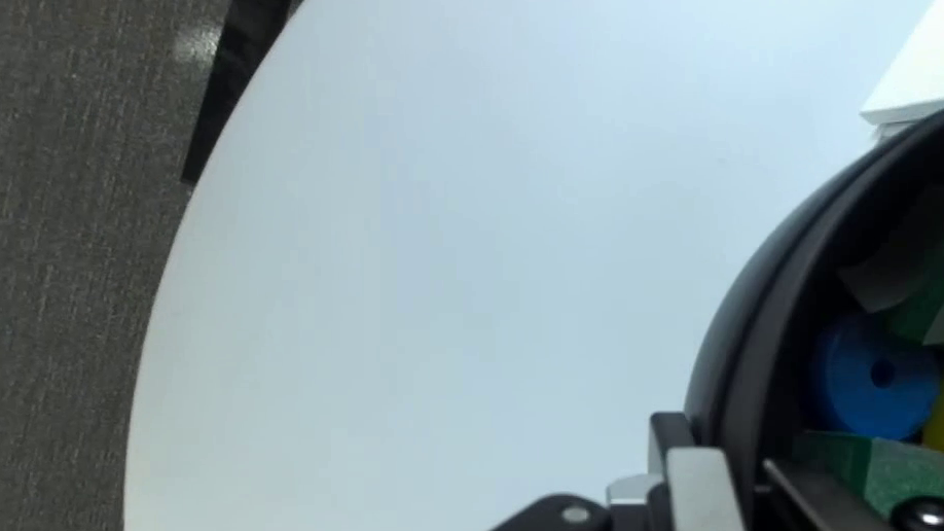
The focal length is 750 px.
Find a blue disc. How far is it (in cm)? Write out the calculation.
Position in the image: (874, 370)
Edge pixels: (813, 365), (939, 389)
Size in the image = √((939 - 813)² + (389 - 365)²) = 128 px
Real size ≈ 3.2 cm
Depth = focal length × real size / size in the image = 750 × 3.2 / 128 = 18.8 cm
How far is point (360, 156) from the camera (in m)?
0.376
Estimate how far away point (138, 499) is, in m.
0.400
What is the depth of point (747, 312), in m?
0.148
